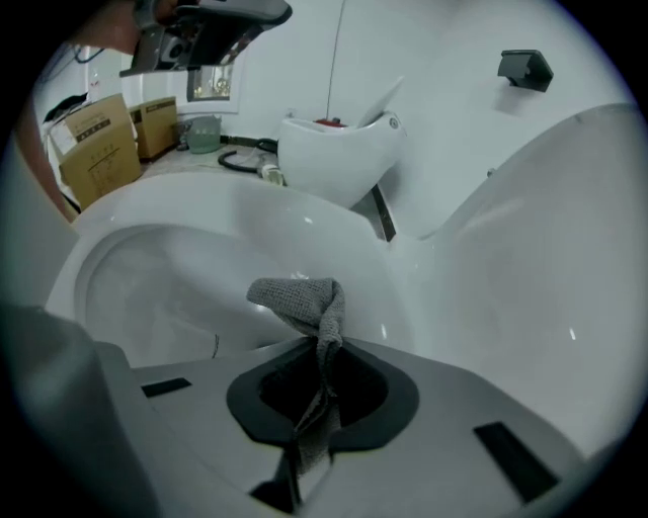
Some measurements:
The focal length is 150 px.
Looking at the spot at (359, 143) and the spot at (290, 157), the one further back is the spot at (290, 157).
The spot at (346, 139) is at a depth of 23.5 inches.
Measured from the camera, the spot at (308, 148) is 26.4 inches away.
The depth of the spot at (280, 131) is 27.0 inches.
